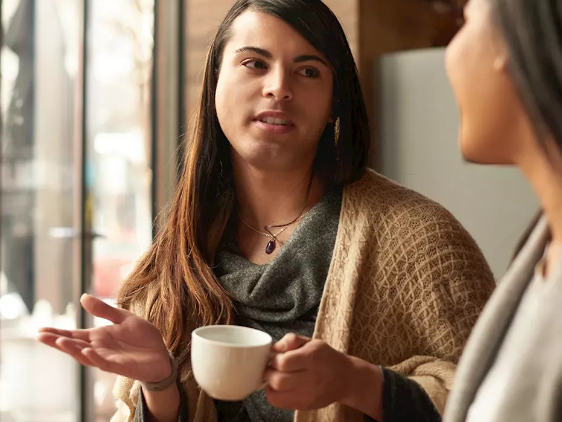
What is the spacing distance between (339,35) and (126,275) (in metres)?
0.57

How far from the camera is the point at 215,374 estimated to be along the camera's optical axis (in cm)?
86

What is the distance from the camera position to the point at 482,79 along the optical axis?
0.61 metres

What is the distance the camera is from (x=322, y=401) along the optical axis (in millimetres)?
950

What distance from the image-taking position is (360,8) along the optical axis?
267 centimetres

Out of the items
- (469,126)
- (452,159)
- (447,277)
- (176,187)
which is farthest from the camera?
(452,159)

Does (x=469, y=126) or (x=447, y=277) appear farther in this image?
(x=447, y=277)

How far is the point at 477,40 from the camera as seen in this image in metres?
0.62

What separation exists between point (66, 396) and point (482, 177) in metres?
1.52

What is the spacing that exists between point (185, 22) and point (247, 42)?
6.15ft

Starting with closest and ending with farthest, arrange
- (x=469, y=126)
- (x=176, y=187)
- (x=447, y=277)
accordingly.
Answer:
(x=469, y=126), (x=447, y=277), (x=176, y=187)

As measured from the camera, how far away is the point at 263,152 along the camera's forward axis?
124cm

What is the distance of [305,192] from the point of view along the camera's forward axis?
4.45 ft

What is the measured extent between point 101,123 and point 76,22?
350 millimetres

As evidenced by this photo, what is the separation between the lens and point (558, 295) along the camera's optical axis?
0.56 meters

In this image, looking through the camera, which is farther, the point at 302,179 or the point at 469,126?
the point at 302,179

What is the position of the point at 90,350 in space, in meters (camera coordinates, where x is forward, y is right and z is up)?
(0.99, -0.24, -0.17)

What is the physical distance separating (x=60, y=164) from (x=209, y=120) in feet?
4.33

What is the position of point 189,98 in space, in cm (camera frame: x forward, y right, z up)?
(303, -35, 43)

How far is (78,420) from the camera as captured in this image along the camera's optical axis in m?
2.60

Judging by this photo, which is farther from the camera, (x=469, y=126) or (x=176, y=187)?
(x=176, y=187)

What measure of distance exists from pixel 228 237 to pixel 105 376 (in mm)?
1511

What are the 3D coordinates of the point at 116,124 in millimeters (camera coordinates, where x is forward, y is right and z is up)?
(2839, -589, 310)
